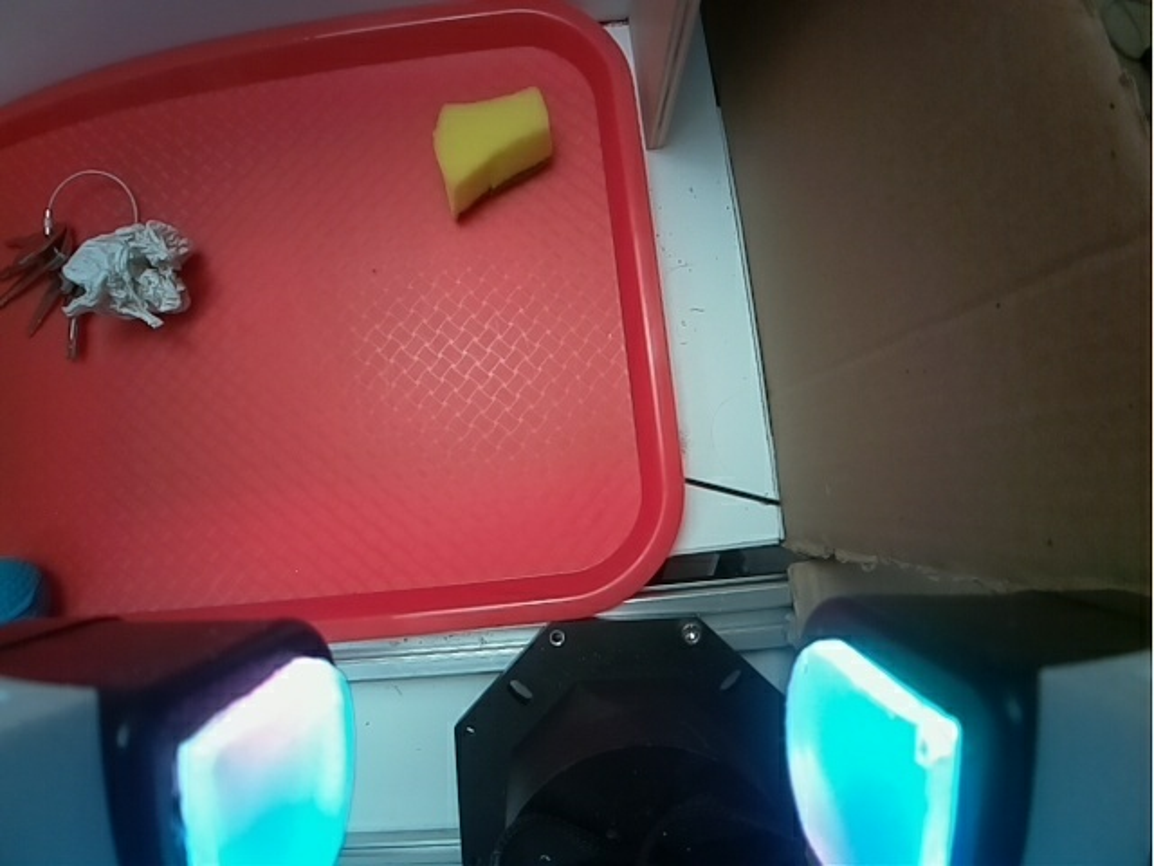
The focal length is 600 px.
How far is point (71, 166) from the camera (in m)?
0.302
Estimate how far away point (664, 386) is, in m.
0.279
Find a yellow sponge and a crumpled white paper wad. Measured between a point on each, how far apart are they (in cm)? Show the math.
Yellow sponge: pixel (489, 150), depth ≈ 26.5 cm
Crumpled white paper wad: pixel (128, 273), depth ≈ 27.6 cm
Offset in the image plane ≈ 18.4 cm
Depth offset = 27.6 − 26.5 = 1.1 cm
Straight-line distance = √(offset in the image plane² + depth offset²) = √(18.4² + 1.1²) = 18.4 cm
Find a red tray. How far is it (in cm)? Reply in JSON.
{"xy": [631, 451], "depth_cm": 28.7}
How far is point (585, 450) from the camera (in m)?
0.287
